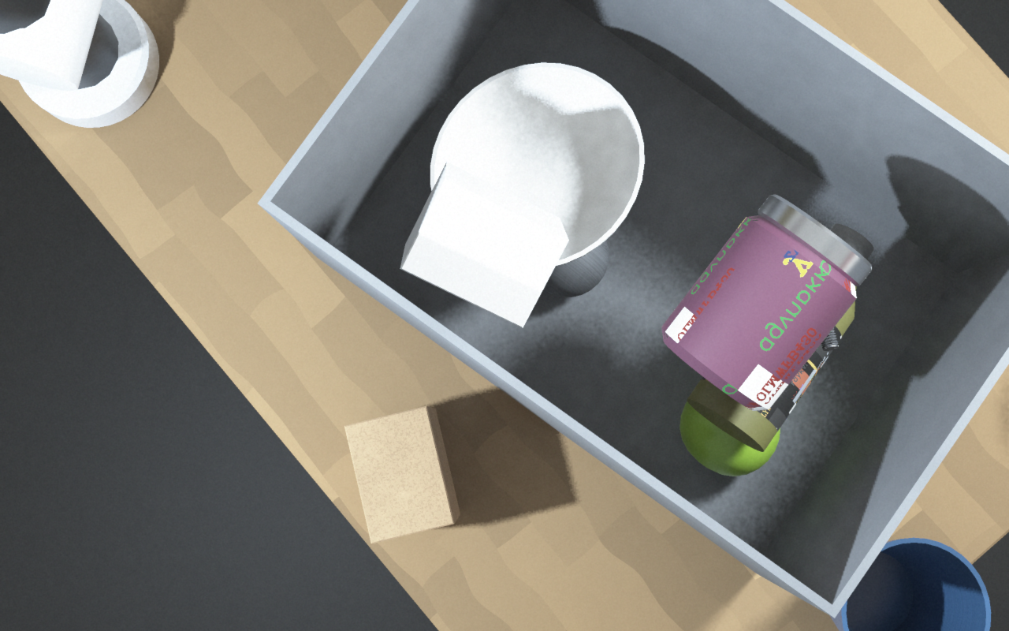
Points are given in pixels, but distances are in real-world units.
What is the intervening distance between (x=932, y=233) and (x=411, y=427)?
0.38 metres

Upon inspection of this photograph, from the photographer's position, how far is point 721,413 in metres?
0.79

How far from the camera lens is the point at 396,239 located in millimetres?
926

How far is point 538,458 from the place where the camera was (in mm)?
914

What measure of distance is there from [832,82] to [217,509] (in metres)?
1.14

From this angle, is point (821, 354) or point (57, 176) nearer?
point (821, 354)

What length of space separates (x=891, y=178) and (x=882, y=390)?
5.94 inches

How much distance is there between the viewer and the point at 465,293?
75.1 cm

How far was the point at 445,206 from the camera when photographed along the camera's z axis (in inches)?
29.07

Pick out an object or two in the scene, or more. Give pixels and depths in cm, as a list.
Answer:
- jar [765, 303]: 71.4 cm
- box [403, 473]: 81.7 cm

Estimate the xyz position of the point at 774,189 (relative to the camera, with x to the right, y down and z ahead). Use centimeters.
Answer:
(19.2, -9.0, 92.8)

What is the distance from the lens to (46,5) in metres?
0.79

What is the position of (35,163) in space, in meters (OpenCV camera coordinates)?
(-0.619, -0.200, 1.720)

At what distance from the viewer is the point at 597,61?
937mm

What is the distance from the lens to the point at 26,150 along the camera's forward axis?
1.72 metres

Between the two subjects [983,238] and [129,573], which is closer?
[983,238]

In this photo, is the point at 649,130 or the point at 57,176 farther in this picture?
the point at 57,176

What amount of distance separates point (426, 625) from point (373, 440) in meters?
0.90
